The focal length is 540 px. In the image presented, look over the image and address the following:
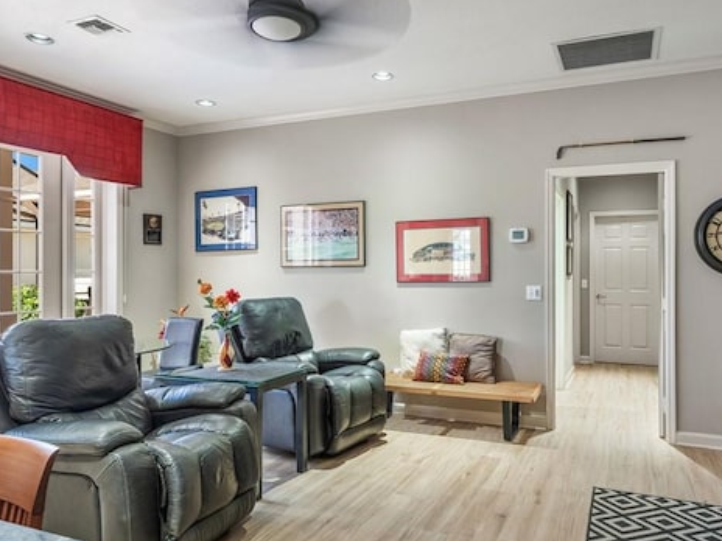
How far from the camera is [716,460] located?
3.46 metres

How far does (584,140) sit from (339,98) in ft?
6.69

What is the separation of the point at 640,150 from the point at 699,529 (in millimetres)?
2558

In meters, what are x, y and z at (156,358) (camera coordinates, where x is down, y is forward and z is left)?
(0.82, 5.20, 1.89)

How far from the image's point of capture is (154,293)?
5499 mm

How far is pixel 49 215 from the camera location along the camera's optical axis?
4.57 meters

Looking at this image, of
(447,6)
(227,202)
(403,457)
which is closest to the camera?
(447,6)

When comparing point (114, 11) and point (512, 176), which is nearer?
point (114, 11)

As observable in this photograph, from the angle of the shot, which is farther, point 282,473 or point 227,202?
point 227,202

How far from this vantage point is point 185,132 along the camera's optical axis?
18.7 ft

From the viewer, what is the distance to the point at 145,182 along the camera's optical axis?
17.7 feet

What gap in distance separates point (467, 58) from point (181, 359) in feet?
10.0

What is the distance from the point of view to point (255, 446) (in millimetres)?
2823

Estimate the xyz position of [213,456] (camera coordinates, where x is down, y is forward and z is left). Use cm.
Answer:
(81, 244, 64)

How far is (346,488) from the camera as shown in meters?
3.21

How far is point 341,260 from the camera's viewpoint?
16.4 ft

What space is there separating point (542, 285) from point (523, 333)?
417 millimetres

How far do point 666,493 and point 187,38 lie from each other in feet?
12.9

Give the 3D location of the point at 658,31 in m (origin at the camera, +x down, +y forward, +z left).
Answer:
(-1.47, 3.20, -1.83)

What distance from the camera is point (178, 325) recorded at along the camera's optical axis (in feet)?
14.4

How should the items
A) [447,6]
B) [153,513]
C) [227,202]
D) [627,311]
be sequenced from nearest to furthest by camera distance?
[153,513] < [447,6] < [227,202] < [627,311]

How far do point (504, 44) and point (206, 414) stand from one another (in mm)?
2850

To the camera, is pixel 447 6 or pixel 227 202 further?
pixel 227 202
